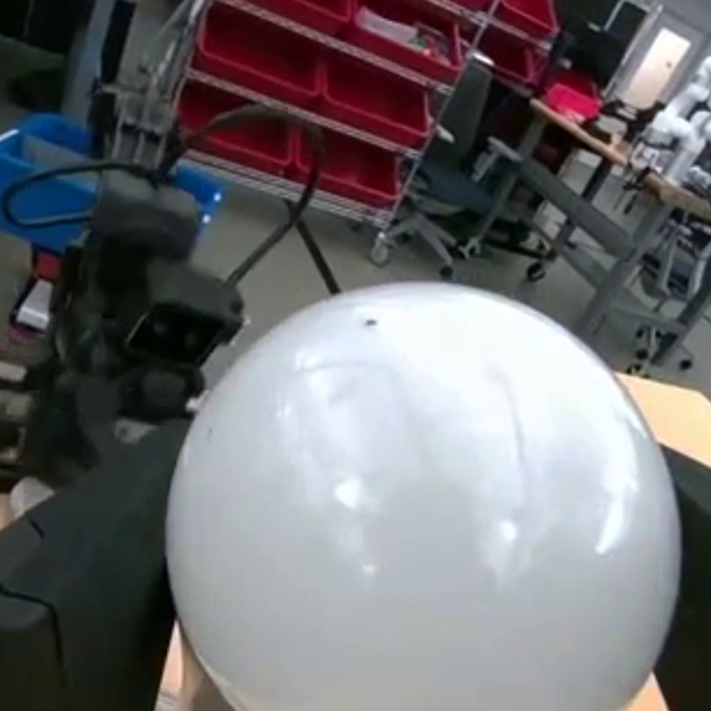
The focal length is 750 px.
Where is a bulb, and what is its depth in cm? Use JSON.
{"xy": [421, 526], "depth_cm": 7.0}
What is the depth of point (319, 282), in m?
3.225
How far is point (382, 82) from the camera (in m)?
3.396
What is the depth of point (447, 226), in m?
3.889
